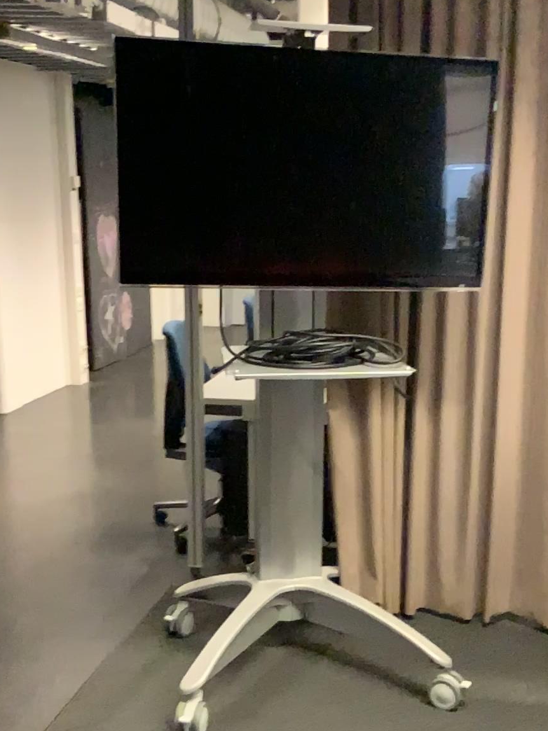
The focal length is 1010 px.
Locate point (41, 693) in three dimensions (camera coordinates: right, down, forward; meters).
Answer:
(-0.70, 0.99, 3.03)

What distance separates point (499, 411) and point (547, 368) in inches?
8.3

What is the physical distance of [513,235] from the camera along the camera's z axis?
3.28m

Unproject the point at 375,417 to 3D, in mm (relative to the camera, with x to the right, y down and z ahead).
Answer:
(345, 175, 3436)

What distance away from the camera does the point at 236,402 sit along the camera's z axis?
3191mm

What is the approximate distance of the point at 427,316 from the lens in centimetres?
334

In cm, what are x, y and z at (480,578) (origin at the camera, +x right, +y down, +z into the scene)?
(73, 75, 351)

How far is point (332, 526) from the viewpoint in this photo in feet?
11.5

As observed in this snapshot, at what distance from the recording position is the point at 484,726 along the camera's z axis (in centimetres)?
283

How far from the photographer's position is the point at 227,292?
3.20 metres

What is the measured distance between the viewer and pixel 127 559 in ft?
13.7

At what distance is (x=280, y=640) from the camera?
3.41 metres

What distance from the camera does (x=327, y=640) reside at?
3330 millimetres
